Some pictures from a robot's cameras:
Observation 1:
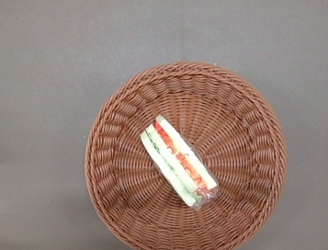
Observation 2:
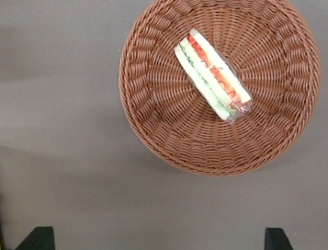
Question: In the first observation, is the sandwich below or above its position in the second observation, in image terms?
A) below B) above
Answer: A) below

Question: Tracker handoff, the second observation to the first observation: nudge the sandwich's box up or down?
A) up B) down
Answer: B) down

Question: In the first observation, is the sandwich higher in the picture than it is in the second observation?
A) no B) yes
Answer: A) no

